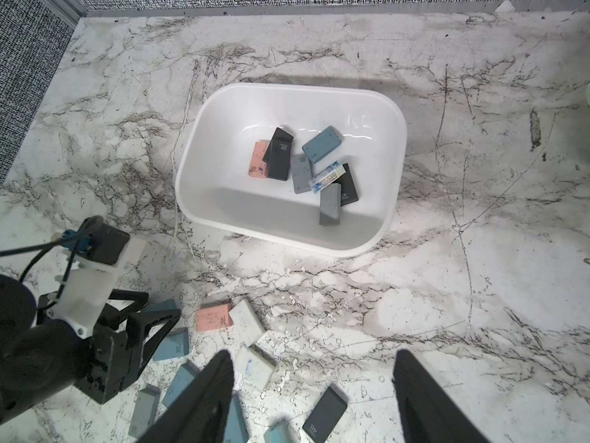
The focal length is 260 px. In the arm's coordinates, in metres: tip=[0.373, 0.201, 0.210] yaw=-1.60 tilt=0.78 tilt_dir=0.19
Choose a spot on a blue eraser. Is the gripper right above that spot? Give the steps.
Blue eraser: pixel (237, 435)
Spot straight below the gripper: (355, 327)
Offset right in the picture ~ -0.129 m
Offset up in the picture ~ -0.102 m
Picture right, in the arm's axes = (cos(yaw), sin(yaw)) = (cos(-1.60), sin(-1.60)) = (-0.029, -1.000)
Picture up, in the arm's axes = (-sin(yaw), cos(yaw)) = (1.000, -0.029)
Move = offset right * picture right + offset up * picture up = -0.129 * (-0.029, -1.000) + (-0.102) * (1.000, -0.029) = (-0.098, 0.132) m
New position = tip + move = (0.373, 0.201) + (-0.098, 0.132) = (0.275, 0.333) m
Distance to move = sqrt((-0.098)**2 + 0.132**2) = 0.164 m
Lined up (within 0.02 m)? 0.164 >= 0.02, so no
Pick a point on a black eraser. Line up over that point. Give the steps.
Black eraser: pixel (323, 419)
Spot straight below the gripper: (355, 327)
Offset right in the picture ~ -0.036 m
Offset up in the picture ~ -0.081 m
Picture right, in the arm's axes = (cos(yaw), sin(yaw)) = (cos(-1.60), sin(-1.60)) = (-0.029, -1.000)
Picture up, in the arm's axes = (-sin(yaw), cos(yaw)) = (1.000, -0.029)
Move = offset right * picture right + offset up * picture up = -0.036 * (-0.029, -1.000) + (-0.081) * (1.000, -0.029) = (-0.080, 0.038) m
New position = tip + move = (0.373, 0.201) + (-0.080, 0.038) = (0.293, 0.239) m
Distance to move = sqrt((-0.080)**2 + 0.038**2) = 0.089 m
Lined up already (within 0.02 m)? 0.089 >= 0.02, so no
